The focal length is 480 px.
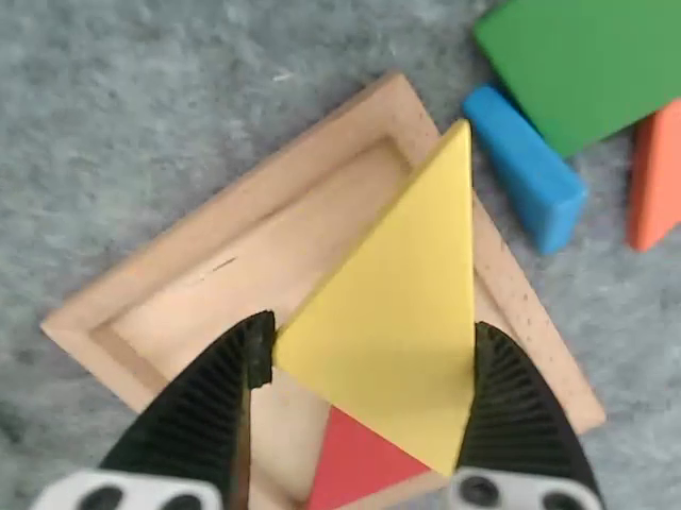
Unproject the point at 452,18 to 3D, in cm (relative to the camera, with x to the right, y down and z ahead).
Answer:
(2.8, -5.6, 11.7)

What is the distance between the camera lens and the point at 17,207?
0.445ft

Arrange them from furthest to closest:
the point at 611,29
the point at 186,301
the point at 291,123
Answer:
the point at 186,301, the point at 291,123, the point at 611,29

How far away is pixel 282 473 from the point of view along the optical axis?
19.4cm

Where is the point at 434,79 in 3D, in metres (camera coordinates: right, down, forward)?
(0.026, -0.044, 0.124)

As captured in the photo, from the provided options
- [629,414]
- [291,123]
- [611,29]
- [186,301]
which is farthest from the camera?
[629,414]

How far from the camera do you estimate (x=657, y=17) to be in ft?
0.337

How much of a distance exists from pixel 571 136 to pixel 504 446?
75mm

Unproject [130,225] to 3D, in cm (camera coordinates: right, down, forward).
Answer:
(-5.9, -0.7, 13.9)

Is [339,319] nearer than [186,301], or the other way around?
[339,319]

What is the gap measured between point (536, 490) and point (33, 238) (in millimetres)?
142

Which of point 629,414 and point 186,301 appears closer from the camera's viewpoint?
point 186,301

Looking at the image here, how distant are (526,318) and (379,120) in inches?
3.00

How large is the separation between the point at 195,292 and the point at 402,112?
0.270ft

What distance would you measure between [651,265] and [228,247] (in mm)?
133

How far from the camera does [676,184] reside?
0.418 ft

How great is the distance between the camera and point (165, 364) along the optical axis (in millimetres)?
163

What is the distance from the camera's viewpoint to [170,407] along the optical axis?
0.092 m

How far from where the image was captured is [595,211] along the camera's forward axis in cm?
14.5

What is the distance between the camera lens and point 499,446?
8.5 cm

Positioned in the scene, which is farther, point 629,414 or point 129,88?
point 629,414

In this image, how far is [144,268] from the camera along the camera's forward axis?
0.142 metres

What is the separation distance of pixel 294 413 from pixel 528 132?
0.124 metres
